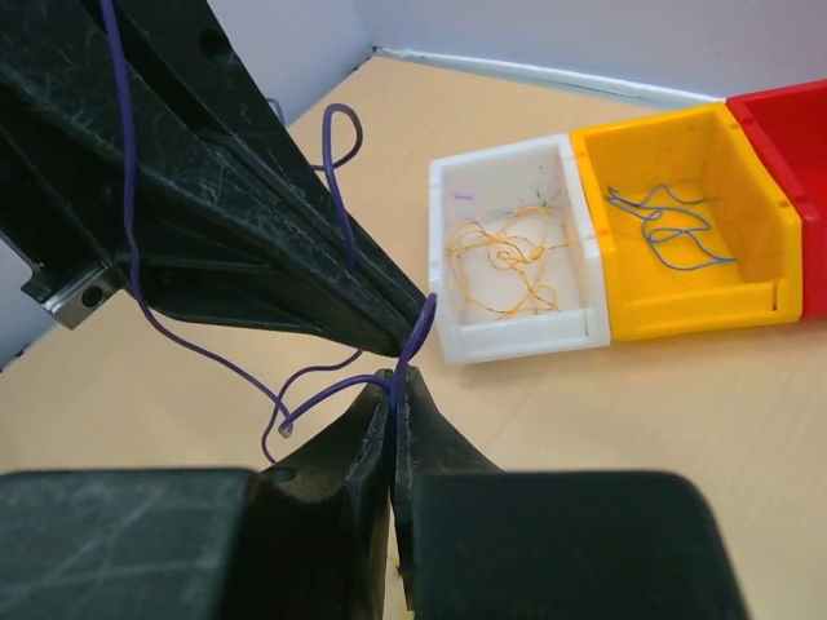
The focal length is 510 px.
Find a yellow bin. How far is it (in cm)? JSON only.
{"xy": [695, 151], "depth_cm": 41.9}
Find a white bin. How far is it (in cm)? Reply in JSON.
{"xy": [481, 186], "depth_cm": 45.7}
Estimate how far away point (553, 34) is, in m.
0.577
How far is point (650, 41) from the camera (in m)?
0.510
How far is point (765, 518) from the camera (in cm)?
29.6
